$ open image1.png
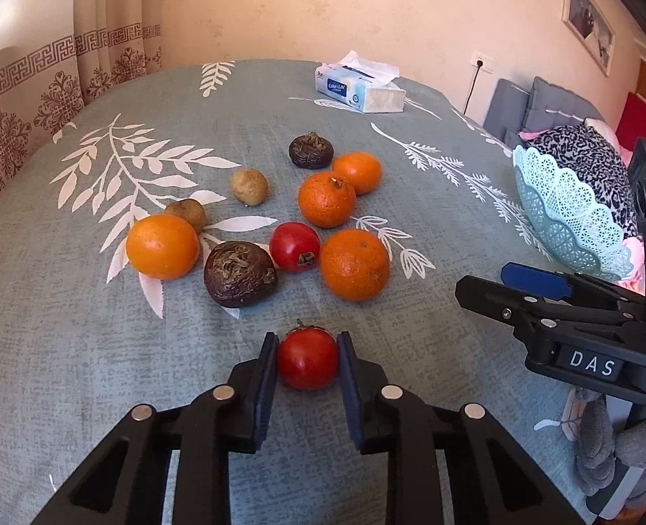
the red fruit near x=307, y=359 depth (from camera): 0.104 m
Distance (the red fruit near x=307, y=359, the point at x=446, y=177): 0.256 m
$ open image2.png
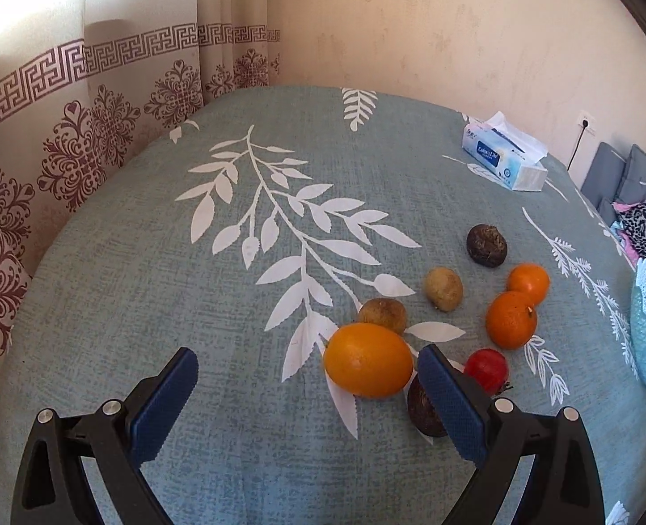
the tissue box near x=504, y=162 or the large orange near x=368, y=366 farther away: the tissue box
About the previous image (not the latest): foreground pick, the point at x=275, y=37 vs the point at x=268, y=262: the point at x=268, y=262
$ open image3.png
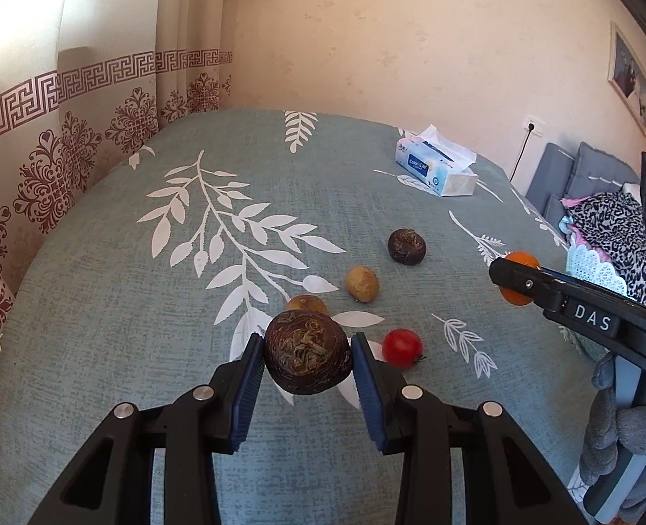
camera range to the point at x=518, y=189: 1.324 m
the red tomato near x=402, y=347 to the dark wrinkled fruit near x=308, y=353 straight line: 0.092 m
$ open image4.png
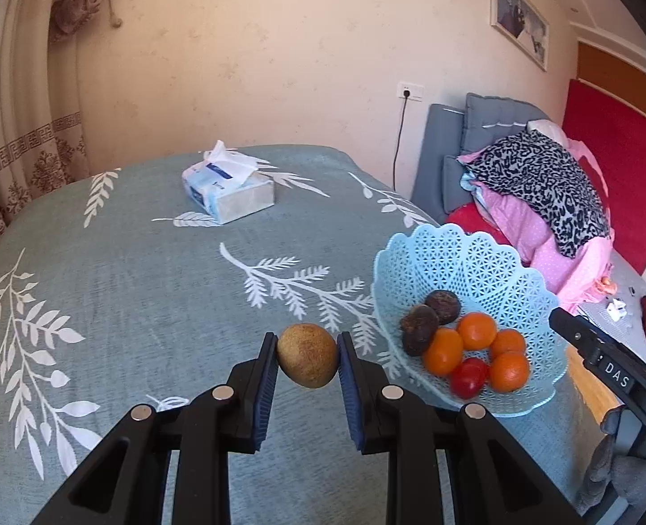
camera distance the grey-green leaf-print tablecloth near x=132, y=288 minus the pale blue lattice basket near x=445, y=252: -0.051 m
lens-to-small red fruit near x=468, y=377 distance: 0.176 m
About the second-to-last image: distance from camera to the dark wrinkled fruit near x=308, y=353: 0.106 m
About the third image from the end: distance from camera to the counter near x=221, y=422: 0.111 m
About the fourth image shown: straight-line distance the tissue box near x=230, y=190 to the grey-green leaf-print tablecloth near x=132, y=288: 0.171 m
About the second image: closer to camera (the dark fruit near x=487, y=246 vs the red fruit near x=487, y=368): the red fruit
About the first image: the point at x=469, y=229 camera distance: 0.218 m
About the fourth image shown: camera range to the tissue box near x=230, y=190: 0.329 m
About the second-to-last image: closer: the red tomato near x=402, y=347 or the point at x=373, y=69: the red tomato near x=402, y=347
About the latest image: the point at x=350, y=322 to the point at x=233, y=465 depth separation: 0.112 m
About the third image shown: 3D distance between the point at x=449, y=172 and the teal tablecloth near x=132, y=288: 0.414 m
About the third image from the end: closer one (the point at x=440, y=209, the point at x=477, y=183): the point at x=440, y=209
